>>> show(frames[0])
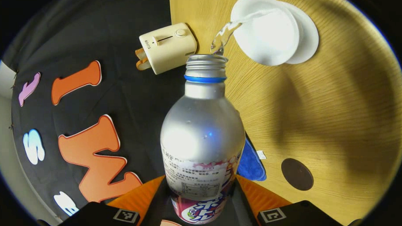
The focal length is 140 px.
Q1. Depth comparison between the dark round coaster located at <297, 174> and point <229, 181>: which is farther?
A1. the dark round coaster located at <297, 174>

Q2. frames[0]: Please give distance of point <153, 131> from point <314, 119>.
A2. around 0.452 m

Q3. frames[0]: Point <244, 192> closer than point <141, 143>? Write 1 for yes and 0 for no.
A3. 1

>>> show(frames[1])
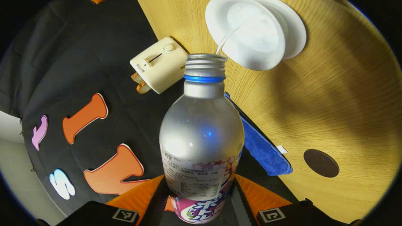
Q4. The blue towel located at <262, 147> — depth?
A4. around 0.337 m

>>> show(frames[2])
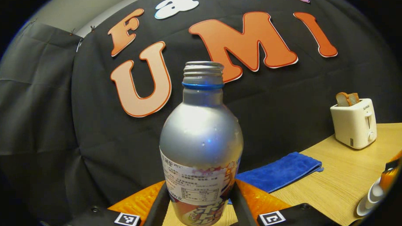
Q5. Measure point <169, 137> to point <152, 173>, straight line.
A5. around 0.508 m

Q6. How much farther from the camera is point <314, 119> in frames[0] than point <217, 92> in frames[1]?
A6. 0.053 m

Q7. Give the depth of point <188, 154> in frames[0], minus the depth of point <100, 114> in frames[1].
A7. -0.395 m

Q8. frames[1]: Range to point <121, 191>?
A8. around 0.389 m

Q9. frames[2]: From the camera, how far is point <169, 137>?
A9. around 0.086 m

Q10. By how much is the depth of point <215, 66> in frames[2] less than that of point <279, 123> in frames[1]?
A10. 0.154 m

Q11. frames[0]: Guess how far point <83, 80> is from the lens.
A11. around 0.413 m

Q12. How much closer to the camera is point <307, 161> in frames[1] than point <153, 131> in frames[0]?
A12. 0.246 m

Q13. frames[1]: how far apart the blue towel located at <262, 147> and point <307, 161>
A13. around 0.136 m

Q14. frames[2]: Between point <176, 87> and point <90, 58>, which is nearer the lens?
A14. point <176, 87>

